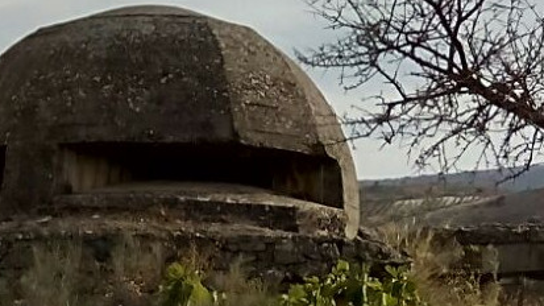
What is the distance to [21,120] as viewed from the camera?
12.3m

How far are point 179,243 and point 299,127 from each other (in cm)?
254

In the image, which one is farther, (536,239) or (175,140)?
(536,239)

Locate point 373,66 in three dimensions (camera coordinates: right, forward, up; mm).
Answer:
(633, 7705, 538)

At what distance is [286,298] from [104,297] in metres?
1.50

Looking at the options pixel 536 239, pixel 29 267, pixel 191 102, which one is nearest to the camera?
pixel 29 267

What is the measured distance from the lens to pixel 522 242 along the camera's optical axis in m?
14.8

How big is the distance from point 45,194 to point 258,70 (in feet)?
8.45

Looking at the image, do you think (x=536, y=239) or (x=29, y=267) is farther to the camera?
(x=536, y=239)

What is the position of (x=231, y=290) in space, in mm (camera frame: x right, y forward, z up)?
(-324, 9972, -1097)

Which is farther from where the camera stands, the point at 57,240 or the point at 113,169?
the point at 113,169

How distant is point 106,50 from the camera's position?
41.8 ft

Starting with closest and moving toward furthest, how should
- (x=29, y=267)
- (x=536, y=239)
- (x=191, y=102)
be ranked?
(x=29, y=267), (x=191, y=102), (x=536, y=239)

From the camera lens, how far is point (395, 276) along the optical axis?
977 cm

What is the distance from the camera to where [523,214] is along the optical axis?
43177 mm

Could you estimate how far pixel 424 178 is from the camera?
856 centimetres

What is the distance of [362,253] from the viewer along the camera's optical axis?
10.8 metres

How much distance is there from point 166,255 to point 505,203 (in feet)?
121

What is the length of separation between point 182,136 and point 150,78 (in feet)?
2.70

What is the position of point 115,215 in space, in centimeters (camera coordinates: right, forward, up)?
(-142, 1136, -57)

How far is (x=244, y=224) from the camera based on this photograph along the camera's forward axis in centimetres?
1127

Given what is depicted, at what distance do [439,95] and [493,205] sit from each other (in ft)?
118

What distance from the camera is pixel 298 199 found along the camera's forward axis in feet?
40.8
